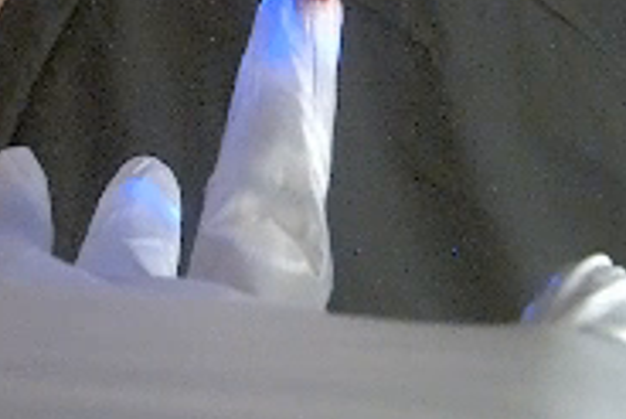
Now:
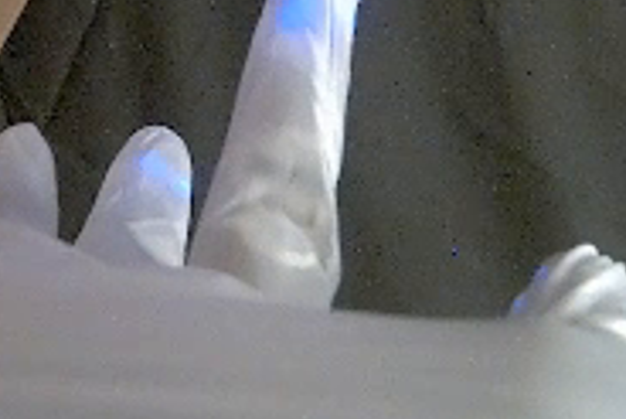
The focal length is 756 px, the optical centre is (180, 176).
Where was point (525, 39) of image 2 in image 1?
[468, 89]
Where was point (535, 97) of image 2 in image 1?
[480, 145]
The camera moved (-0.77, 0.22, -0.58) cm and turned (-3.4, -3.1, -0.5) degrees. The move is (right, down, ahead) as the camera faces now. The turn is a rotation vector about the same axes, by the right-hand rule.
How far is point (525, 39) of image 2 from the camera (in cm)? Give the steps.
Match in image 1: (468, 89)
Lens distortion: small, but non-square pixels can throw off triangulation
Depth by eye ~ 63.4 cm
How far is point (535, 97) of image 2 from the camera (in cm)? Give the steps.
Match in image 1: (480, 145)
Lens distortion: small
With the camera's turn undone = (480, 145) rotated by (3.4, 3.1, 0.5) degrees = (530, 102)
Shift in x = 530 - 535 = -5 px, too small to triangulate
Depth by eye ~ 63.7 cm
